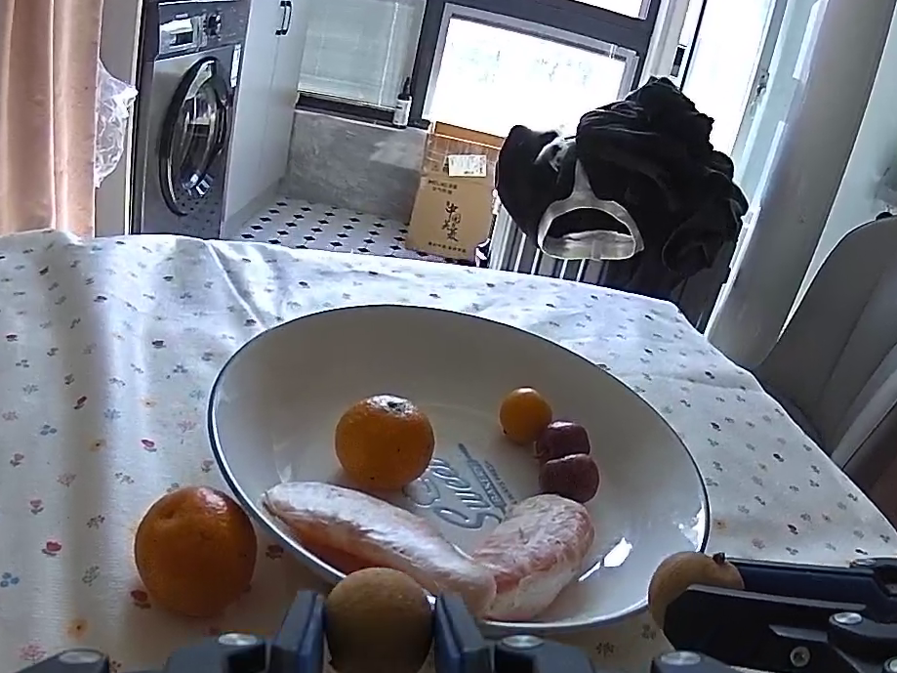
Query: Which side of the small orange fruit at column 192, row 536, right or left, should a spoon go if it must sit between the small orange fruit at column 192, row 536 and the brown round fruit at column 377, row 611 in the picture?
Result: Right.
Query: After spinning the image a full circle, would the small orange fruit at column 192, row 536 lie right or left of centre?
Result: Left.
